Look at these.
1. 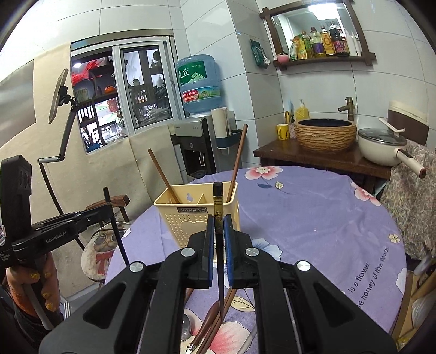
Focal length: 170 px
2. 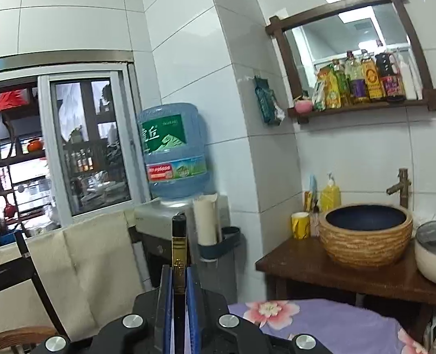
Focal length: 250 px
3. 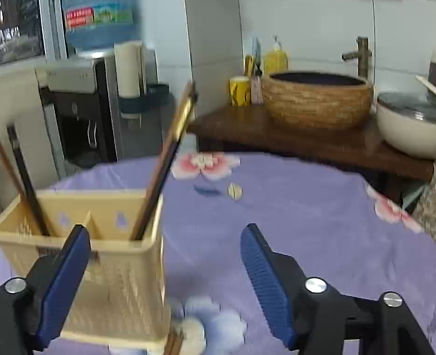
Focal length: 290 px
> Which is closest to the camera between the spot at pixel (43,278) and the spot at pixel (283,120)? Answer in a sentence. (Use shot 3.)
The spot at pixel (43,278) sits closer.
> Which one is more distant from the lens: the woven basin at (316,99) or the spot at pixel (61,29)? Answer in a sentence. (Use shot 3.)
It's the spot at pixel (61,29).
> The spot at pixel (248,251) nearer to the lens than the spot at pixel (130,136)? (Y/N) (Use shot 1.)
Y
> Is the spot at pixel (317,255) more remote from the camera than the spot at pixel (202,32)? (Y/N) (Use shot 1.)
N
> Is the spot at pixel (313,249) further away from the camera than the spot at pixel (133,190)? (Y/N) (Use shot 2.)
N
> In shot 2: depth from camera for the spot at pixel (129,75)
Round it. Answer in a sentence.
Its depth is about 116 cm.
